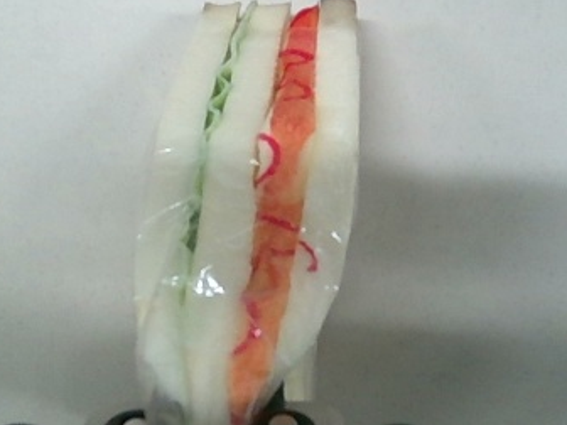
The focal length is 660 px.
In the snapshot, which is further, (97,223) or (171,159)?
(97,223)

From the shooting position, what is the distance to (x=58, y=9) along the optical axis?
0.695ft

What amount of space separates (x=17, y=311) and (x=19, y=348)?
0.55 inches

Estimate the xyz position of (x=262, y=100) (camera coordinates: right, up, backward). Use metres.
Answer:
(-0.005, 0.029, -0.165)

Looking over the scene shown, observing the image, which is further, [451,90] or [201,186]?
[451,90]

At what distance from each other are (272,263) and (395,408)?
0.124 metres

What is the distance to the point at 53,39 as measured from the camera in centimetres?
21.4

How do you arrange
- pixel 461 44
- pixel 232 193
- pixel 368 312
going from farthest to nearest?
pixel 368 312
pixel 461 44
pixel 232 193

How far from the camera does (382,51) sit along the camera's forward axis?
21.3cm

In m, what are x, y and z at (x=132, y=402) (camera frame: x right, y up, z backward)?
(-0.055, -0.068, -0.242)

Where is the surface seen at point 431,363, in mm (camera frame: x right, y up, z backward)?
(52, -53, -236)

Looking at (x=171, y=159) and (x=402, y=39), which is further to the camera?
(x=402, y=39)

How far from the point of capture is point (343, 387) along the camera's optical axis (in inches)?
9.39

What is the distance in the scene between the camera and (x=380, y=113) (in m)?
0.217

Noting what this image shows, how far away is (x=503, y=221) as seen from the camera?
0.225m

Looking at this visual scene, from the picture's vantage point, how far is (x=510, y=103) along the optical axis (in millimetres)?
216

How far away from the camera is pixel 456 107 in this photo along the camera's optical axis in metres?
0.216

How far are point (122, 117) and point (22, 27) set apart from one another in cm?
4.4

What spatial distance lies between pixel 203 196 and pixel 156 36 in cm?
8.9

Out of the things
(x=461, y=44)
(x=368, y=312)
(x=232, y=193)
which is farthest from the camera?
(x=368, y=312)

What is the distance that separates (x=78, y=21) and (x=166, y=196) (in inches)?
3.80

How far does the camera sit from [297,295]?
0.138 meters

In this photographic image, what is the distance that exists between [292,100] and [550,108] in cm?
10.1
